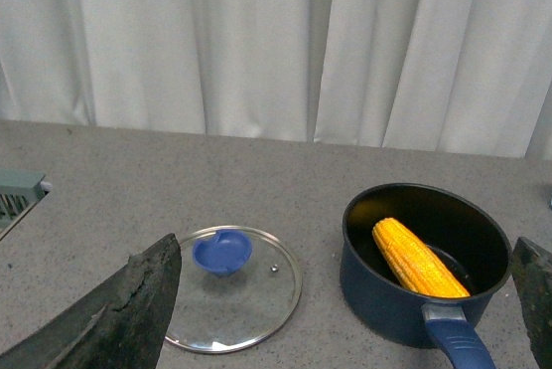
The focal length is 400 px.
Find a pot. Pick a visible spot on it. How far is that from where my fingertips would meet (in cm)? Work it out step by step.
Where the fingertips would meet: pixel (346, 247), depth ≈ 10.2 cm
Pot: pixel (460, 233), depth ≈ 45.8 cm
Ahead = object depth - fingertip depth = 45.8 - 10.2 = 35.6 cm
Right of the fingertips ≈ 16.8 cm
Down from the fingertips ≈ 4.8 cm
Straight-line distance = √(ahead² + right² + down²) = √(35.6² + 16.8² + 4.8²) = 39.7 cm
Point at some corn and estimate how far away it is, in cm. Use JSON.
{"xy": [418, 269], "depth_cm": 39.6}
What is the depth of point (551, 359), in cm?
8.4
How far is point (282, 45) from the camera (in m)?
0.624
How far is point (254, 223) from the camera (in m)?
0.529
